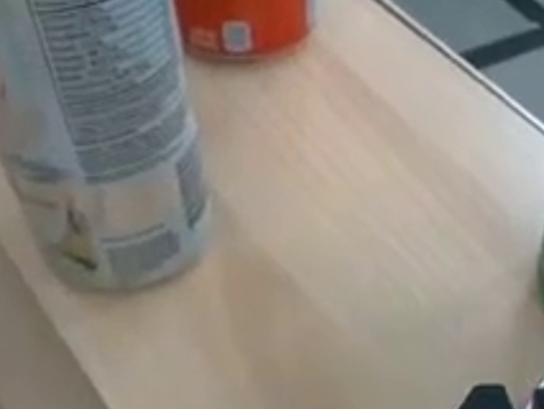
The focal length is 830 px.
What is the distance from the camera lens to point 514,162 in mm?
319

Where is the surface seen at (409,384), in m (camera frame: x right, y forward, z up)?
(0.042, 0.251, -0.055)

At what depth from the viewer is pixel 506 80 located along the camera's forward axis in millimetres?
1780

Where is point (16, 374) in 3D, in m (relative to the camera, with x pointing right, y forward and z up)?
(-0.090, 0.323, -0.062)

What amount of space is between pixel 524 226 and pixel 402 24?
0.13 m

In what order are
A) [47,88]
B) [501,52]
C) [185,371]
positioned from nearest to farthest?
[47,88]
[185,371]
[501,52]

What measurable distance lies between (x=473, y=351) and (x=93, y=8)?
145 millimetres

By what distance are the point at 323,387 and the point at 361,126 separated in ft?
0.41

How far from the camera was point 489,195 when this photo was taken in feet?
1.00

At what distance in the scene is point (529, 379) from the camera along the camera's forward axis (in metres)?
0.25

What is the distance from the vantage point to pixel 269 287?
28.3 cm

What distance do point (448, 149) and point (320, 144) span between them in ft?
0.16

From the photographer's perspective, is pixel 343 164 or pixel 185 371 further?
pixel 343 164

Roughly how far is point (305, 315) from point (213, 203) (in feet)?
0.20

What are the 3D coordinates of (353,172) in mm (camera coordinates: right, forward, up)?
(32, 320, 12)

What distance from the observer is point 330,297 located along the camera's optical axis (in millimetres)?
278

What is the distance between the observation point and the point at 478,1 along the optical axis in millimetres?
2010

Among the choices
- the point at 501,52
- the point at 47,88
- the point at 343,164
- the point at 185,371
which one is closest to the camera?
the point at 47,88

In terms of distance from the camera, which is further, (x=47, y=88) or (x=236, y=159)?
(x=236, y=159)

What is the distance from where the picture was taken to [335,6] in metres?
0.40

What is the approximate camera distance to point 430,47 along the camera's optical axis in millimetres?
376

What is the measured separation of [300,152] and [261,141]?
1.6cm

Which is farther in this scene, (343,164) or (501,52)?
(501,52)
